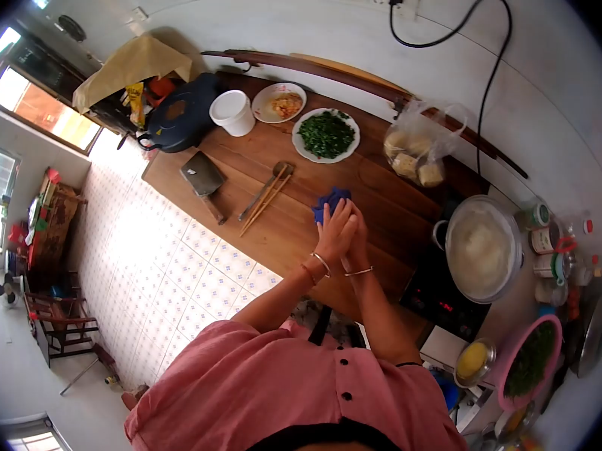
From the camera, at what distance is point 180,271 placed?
1559 mm

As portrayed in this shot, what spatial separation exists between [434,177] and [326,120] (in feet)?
1.179

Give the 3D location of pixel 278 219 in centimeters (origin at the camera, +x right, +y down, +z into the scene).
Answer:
(-6.4, -1.8, 67.0)

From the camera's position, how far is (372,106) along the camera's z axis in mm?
649

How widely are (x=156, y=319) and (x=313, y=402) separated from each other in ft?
6.257

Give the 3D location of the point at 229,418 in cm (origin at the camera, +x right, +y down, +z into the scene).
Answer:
(-6.3, 17.4, 14.7)

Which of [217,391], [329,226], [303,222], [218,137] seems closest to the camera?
[217,391]

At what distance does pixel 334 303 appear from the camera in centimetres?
61.2

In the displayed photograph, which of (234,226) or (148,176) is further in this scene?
(148,176)

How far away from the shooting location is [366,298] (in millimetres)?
407

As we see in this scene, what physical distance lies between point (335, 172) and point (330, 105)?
10.16 inches

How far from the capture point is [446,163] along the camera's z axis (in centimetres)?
59.0

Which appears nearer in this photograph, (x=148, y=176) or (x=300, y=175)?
(x=300, y=175)

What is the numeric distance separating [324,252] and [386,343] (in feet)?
0.675

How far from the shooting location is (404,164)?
597mm

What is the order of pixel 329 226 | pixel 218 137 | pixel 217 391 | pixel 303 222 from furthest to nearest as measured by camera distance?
pixel 218 137 > pixel 303 222 > pixel 329 226 > pixel 217 391

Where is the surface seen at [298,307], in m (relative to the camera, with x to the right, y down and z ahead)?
(-0.007, 0.264, 0.714)

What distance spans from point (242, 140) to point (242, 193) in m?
0.199

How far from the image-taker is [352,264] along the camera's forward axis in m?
0.435

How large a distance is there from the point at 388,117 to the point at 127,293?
7.610 ft

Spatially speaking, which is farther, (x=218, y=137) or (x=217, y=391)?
(x=218, y=137)

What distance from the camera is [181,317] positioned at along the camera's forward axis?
4.943 feet

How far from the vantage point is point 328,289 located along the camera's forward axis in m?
0.610
